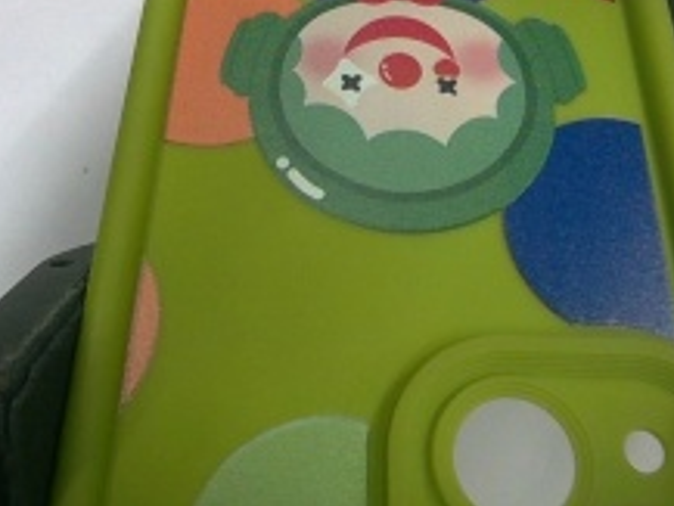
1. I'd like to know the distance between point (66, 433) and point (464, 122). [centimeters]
About 5.5 centimeters, straight-line.
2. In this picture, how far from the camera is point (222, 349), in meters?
Estimated at 0.072 meters.
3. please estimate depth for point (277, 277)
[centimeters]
7.4 centimeters from the camera.
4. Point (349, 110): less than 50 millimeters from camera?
No.
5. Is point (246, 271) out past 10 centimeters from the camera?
No.
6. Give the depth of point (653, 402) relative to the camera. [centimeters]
6.6 centimeters, roughly.
